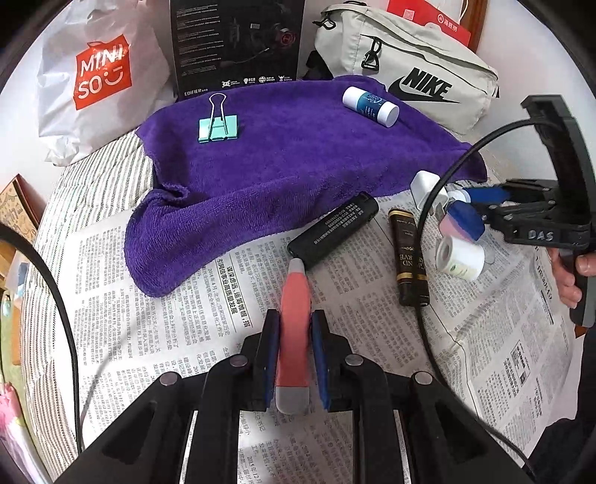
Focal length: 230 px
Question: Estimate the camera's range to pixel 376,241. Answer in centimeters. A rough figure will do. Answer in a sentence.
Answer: Relative to the camera, pixel 376,241 sits at a depth of 16 cm.

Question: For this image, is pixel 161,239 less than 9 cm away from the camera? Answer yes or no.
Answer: no

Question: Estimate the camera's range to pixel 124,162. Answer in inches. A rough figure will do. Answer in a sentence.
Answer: Measured from the camera, pixel 124,162 is 8 in away.

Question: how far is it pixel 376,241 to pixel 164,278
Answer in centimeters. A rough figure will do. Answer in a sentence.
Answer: Going straight from pixel 376,241 to pixel 164,278 covers 15 cm.

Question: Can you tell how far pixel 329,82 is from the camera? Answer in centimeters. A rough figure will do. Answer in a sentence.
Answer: The camera sees pixel 329,82 at a depth of 26 cm.

